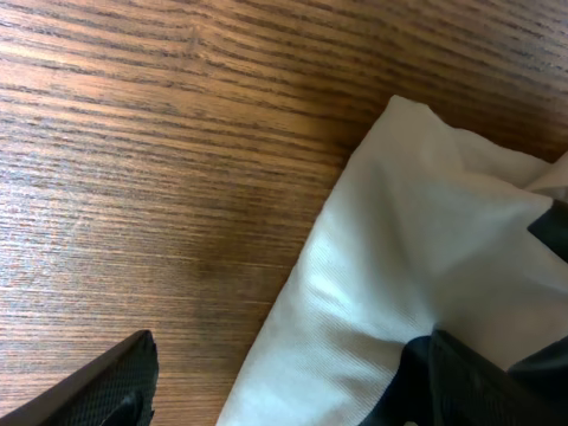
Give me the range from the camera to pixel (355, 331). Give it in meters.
Approximately 0.114 meters
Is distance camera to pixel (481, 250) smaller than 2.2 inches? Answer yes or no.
No
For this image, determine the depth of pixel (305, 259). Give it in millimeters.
Approximately 113 millimeters
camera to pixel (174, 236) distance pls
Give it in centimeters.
Approximately 10.6 centimeters
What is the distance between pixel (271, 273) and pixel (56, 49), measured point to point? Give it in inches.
Approximately 3.1 inches
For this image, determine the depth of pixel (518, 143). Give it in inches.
Approximately 4.4 inches
